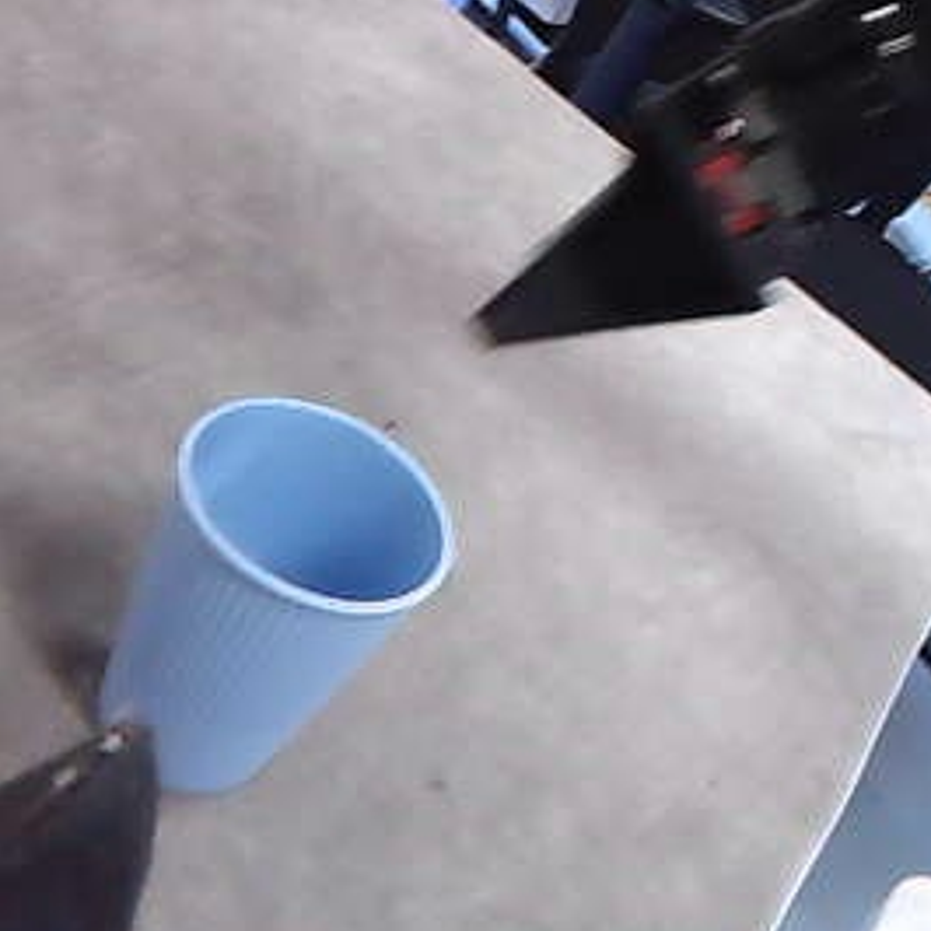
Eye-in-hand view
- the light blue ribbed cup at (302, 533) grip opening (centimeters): 7
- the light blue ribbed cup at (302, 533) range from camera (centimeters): 50
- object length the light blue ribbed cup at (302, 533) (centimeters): 12
